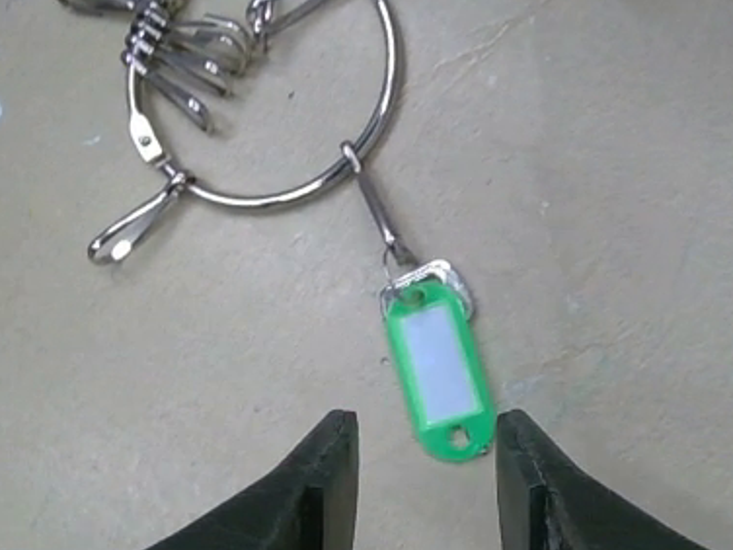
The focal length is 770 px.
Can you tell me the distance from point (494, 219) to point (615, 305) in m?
0.040

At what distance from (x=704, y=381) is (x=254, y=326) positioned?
124 millimetres

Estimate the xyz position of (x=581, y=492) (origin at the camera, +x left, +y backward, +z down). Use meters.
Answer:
(-0.028, -0.096, 0.028)

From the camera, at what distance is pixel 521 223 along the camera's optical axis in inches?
8.18

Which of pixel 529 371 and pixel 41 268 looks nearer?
pixel 529 371

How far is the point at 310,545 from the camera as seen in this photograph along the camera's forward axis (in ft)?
0.282

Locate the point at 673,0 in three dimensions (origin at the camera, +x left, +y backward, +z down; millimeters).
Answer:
(-83, -207, -74)

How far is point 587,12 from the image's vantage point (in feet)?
0.698

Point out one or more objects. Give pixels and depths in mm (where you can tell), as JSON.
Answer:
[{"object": "thin round wire keyring", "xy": [262, 73]}, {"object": "green-headed key", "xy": [439, 375], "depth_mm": 202}]

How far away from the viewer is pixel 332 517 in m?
0.100

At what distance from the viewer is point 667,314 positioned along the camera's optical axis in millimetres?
193

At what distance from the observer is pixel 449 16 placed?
0.733ft

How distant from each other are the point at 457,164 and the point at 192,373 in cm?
9.7

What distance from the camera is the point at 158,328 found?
23.2 centimetres

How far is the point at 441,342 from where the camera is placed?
0.669ft

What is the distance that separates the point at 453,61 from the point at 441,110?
14mm

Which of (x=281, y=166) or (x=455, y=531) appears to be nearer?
(x=455, y=531)

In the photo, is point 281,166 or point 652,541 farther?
point 281,166
